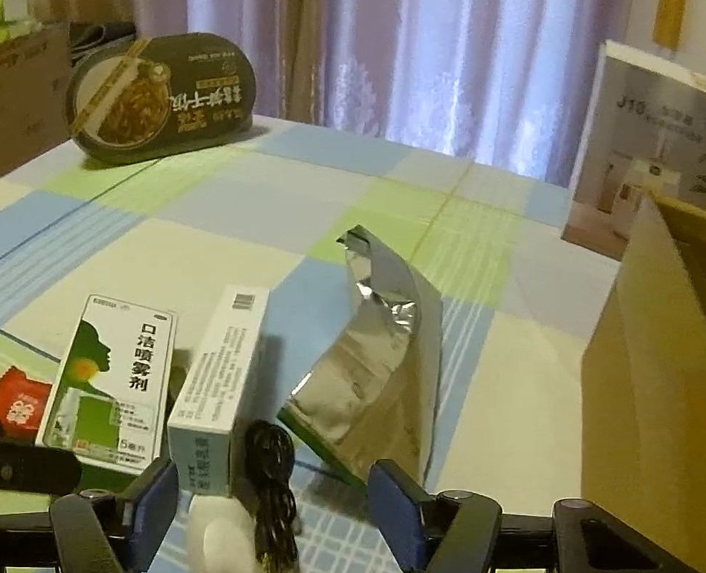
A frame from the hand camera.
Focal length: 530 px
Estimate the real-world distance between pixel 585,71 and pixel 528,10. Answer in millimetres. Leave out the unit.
203
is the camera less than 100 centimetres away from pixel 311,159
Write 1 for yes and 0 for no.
1
